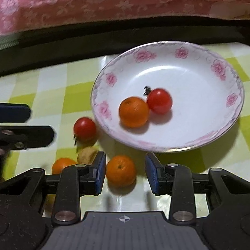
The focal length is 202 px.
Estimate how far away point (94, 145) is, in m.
0.236
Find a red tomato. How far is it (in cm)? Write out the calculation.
Pixel: (160, 100)
Endpoints: (154, 89), (165, 114)
Span in the image = sqrt((165 - 154)^2 + (114 - 89)^2) = 27 px
Actual span ≈ 3.2 cm
Distance = focal length * actual span / span in the image = 202 * 3.2 / 27 = 23.9 cm
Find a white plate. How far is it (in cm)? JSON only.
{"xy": [220, 69], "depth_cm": 24.7}
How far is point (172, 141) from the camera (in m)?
0.211
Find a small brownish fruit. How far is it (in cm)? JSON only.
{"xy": [87, 155], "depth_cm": 20.3}
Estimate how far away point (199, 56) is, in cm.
27.3
